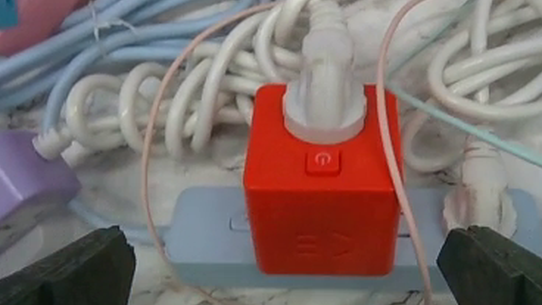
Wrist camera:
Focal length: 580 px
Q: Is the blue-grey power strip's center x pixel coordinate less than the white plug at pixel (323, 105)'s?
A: yes
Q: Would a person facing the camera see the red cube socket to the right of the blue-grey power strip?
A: no
